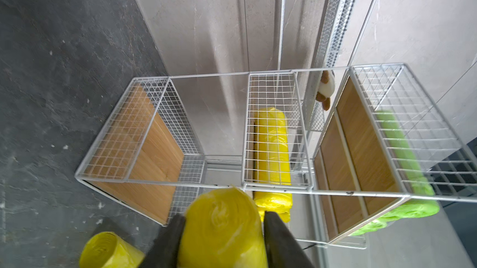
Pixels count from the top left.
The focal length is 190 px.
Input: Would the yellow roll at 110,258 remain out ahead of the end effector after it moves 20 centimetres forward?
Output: nope
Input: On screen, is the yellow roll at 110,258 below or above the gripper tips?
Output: below
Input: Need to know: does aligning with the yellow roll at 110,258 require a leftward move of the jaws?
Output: yep
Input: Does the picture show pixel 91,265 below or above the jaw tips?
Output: below
